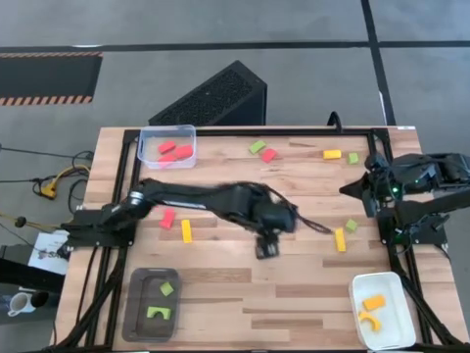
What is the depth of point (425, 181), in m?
0.634
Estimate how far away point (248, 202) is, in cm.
62.1
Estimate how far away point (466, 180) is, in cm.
63.5
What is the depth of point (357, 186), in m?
0.750
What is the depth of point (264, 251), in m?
0.739
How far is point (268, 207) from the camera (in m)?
0.640
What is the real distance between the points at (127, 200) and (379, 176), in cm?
56.7
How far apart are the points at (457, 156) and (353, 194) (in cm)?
23.2
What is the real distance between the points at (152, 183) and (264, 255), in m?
0.305
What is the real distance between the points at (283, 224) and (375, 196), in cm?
22.1
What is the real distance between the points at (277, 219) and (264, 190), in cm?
15.7
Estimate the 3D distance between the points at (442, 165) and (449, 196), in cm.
24.8
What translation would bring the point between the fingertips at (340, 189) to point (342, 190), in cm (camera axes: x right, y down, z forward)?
0.2, 0.2, -1.0
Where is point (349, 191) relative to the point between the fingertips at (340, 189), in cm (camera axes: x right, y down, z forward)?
1.5, 0.4, -2.4
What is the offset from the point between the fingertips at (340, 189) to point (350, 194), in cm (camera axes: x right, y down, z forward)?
1.9, 1.1, -2.0
